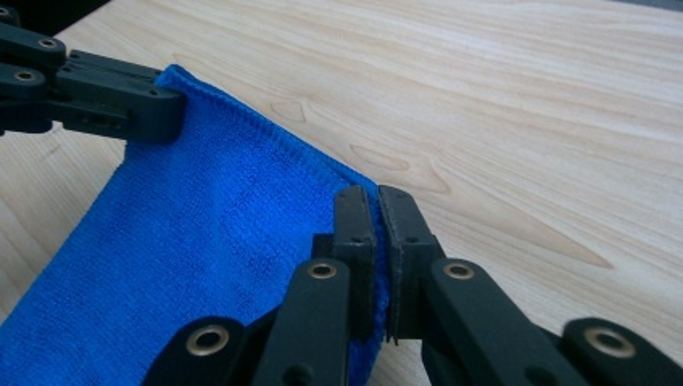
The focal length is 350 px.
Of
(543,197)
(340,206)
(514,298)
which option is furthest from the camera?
(543,197)

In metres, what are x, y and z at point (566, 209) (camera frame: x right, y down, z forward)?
(0.103, 0.008, 0.158)

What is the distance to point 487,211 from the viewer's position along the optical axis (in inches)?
6.50

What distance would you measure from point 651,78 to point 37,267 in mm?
356

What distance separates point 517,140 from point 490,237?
6.0 cm

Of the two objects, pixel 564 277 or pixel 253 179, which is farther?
pixel 564 277

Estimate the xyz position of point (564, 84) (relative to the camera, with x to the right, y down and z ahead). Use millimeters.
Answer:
(129, -62, 200)

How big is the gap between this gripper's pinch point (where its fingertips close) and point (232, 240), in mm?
46

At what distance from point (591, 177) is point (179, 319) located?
187 mm

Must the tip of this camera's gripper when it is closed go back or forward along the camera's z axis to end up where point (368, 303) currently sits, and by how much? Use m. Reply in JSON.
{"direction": "back", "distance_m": 0.036}

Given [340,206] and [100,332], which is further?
[100,332]

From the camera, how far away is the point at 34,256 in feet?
0.65

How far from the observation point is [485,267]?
151 mm

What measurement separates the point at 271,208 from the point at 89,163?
0.19 metres

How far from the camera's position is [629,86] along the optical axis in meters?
0.19

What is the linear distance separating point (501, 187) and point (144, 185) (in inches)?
6.32

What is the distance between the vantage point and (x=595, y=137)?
0.18 metres

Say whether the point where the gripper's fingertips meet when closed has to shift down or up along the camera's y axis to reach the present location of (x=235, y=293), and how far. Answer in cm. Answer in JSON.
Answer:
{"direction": "down", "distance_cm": 2.6}

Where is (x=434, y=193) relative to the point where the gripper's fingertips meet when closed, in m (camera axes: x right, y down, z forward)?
(0.038, -0.006, 0.063)

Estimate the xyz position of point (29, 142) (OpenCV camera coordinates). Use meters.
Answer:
(-0.233, -0.038, 0.260)

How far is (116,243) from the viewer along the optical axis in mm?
141

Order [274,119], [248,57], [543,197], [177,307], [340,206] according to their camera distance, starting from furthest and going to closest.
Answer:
[248,57]
[274,119]
[543,197]
[177,307]
[340,206]

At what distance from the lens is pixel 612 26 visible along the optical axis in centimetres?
21.9

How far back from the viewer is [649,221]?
149 mm

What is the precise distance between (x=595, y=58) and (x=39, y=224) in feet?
1.15

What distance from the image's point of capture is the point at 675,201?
152 millimetres
